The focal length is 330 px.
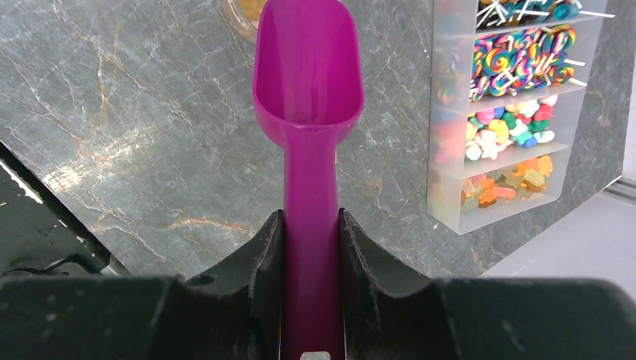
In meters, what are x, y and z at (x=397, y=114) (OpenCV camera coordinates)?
(0.089, -0.073, 0.355)

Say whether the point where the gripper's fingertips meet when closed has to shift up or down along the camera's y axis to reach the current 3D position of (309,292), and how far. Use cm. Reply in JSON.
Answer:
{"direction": "down", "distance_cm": 2.1}

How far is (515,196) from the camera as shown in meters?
0.424

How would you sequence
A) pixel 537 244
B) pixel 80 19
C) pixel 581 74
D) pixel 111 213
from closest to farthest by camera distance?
pixel 80 19 → pixel 111 213 → pixel 581 74 → pixel 537 244

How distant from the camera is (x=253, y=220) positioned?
33.9 cm

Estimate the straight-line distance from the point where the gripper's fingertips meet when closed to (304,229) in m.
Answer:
0.025

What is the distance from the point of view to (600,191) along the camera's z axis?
0.599m

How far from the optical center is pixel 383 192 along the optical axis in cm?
38.8

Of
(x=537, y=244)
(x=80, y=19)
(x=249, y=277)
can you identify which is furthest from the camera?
(x=537, y=244)

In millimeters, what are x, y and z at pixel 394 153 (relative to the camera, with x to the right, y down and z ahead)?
(89, -32, 372)

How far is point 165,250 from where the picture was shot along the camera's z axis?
1.039 feet

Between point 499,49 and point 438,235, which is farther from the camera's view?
point 438,235

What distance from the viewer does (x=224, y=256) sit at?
34.2 cm

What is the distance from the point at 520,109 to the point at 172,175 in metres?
0.373

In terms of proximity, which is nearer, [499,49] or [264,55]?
[264,55]

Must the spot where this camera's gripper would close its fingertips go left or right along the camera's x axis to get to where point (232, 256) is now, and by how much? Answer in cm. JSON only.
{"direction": "left", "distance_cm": 2.3}

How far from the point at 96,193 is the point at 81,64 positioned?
0.105m

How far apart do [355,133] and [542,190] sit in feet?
0.922

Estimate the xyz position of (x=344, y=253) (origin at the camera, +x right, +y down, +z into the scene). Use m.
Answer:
(0.009, 0.024, 0.107)

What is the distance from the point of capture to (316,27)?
0.202 meters

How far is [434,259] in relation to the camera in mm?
467

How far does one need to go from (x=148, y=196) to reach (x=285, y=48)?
188 millimetres

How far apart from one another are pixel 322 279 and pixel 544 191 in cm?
43.9

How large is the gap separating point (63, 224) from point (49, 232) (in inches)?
0.47

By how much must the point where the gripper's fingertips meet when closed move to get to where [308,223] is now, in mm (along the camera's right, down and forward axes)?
(-1, 0, -23)

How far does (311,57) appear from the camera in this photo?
0.205m

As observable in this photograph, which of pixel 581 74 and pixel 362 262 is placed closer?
pixel 362 262
